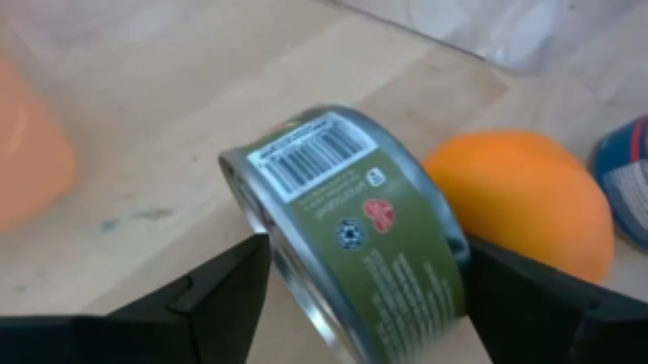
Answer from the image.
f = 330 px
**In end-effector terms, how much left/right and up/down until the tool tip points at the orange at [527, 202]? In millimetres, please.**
Right by 55 mm, up by 14 mm

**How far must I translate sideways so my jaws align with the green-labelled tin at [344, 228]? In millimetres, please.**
Left by 6 mm

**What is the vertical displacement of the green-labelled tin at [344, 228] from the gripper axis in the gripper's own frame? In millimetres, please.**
Up by 21 mm

